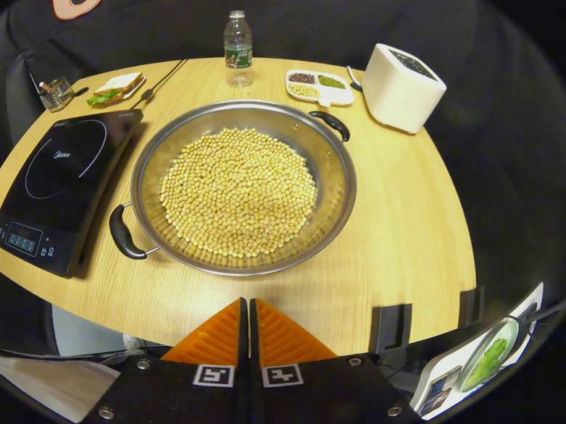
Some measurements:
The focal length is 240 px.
Prompt: How far does the camera sit from point [288, 278]?
Response: Roughly 10.7 inches

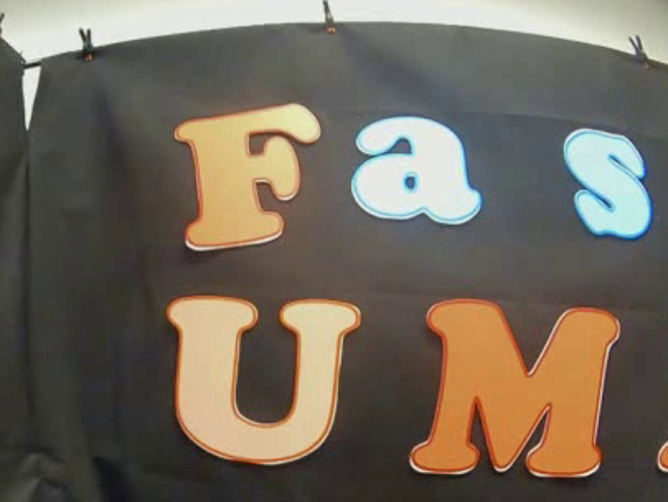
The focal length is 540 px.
Prompt: How far does the camera sit from point [469, 197]?
Response: Roughly 37.3 inches

